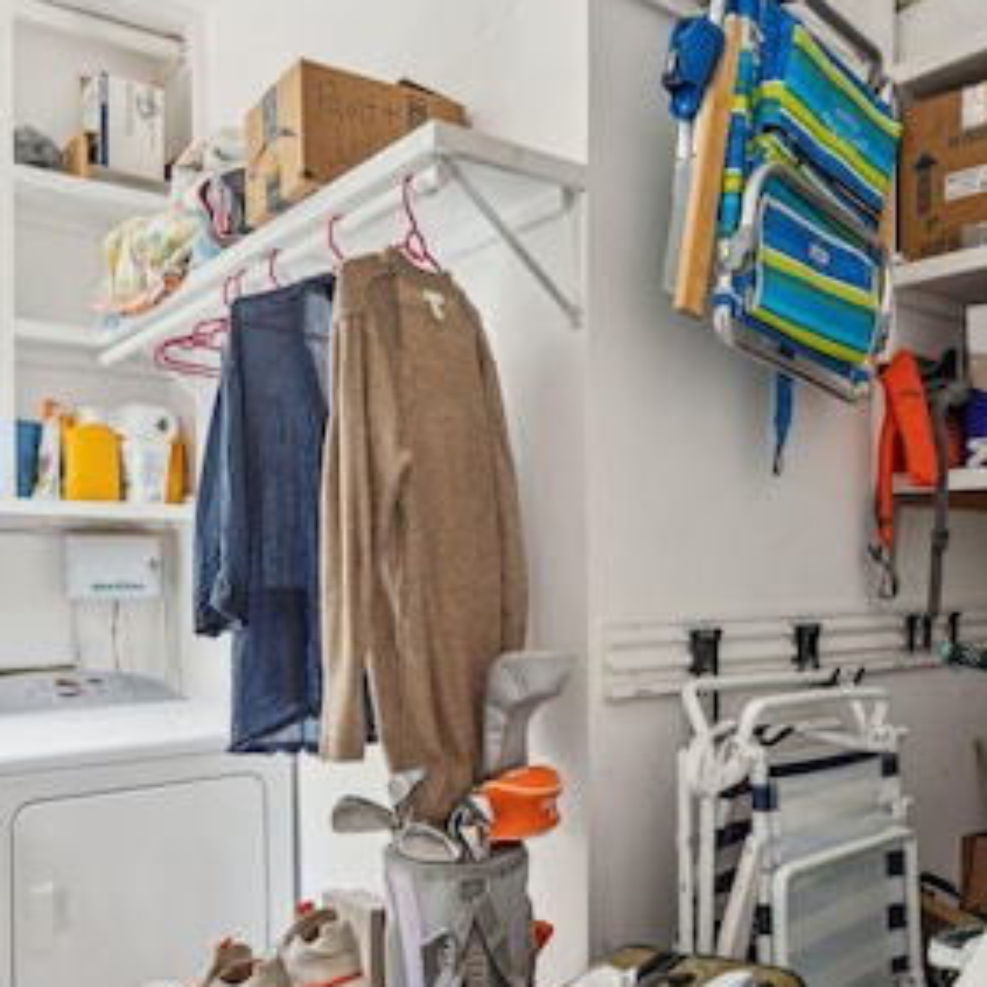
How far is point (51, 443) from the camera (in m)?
2.869
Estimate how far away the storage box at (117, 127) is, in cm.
301.8
